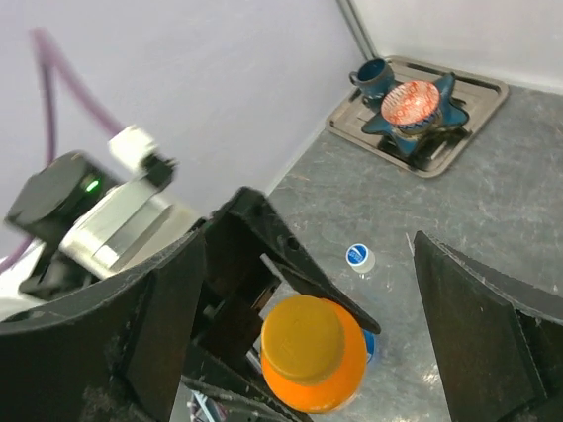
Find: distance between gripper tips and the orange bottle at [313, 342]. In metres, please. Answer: ~0.066 m
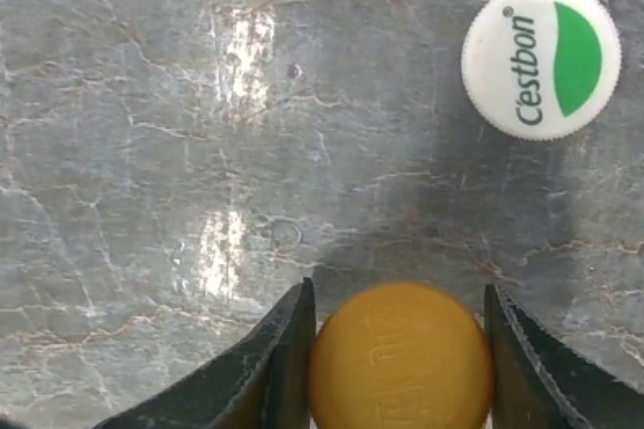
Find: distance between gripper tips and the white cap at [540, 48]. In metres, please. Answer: ~0.064 m
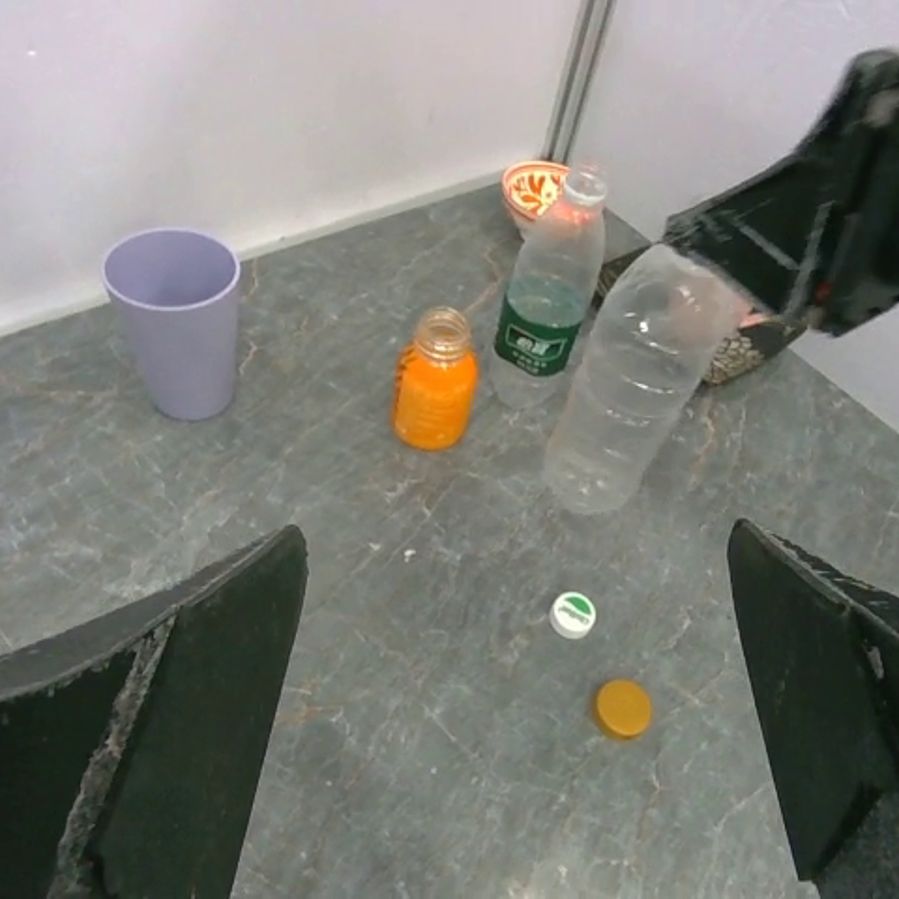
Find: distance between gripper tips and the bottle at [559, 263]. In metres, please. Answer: ~0.423 m
